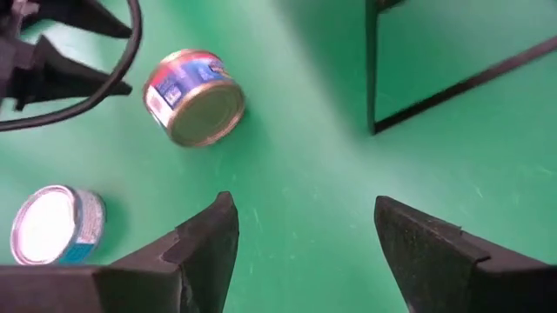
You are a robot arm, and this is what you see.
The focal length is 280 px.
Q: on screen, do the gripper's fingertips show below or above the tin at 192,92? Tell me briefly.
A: In the picture, the gripper's fingertips are below the tin at 192,92.
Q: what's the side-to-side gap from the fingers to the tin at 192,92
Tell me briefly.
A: About 0.085 metres to the left, I think.
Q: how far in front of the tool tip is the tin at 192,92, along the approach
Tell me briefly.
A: Close to 0.139 metres.
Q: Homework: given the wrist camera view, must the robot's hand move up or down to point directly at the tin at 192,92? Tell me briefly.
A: I'd say up.
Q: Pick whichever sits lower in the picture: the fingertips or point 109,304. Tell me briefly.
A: Point 109,304 is lower in the picture.
